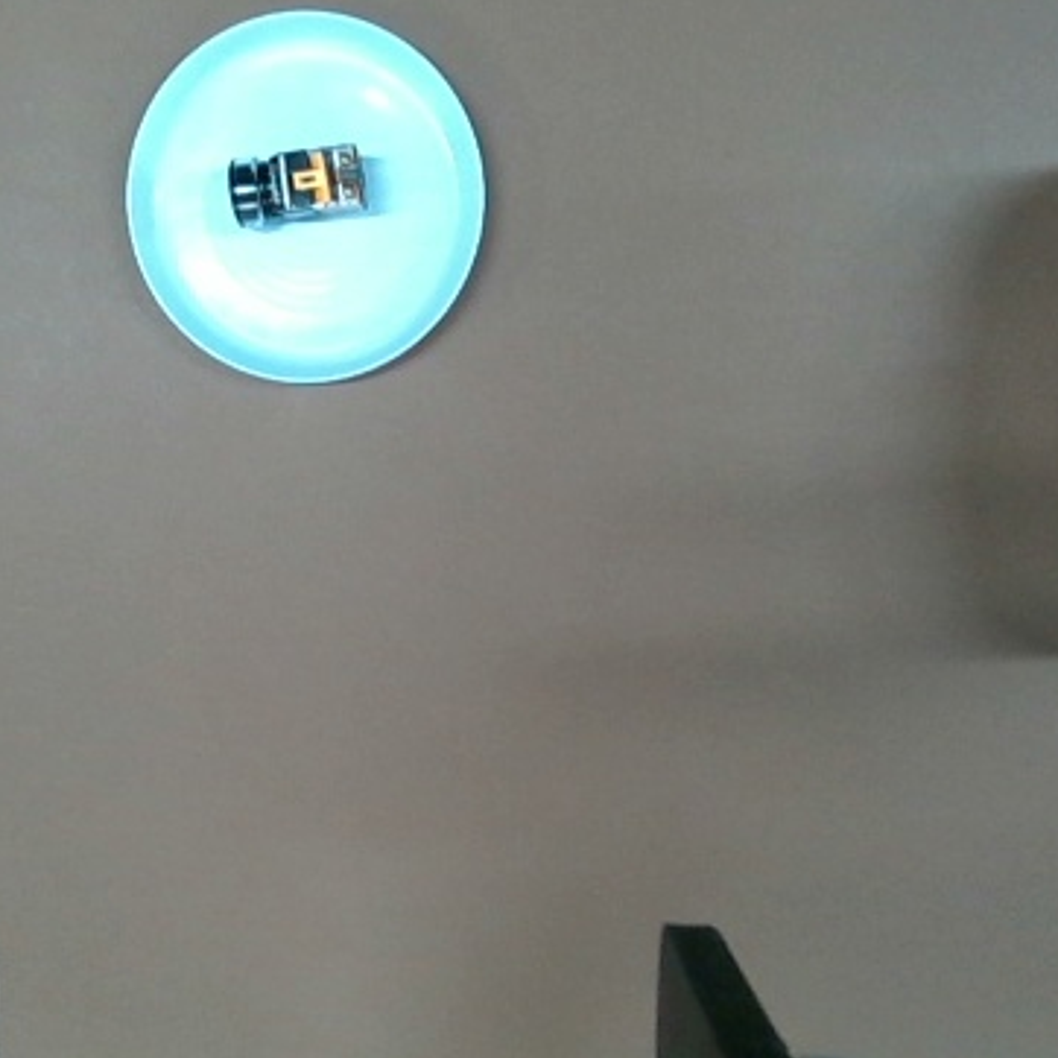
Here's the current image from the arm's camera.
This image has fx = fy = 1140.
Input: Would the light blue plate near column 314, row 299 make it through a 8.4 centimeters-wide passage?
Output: Nope
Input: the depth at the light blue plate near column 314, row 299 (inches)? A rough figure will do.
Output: Approx. 24 inches
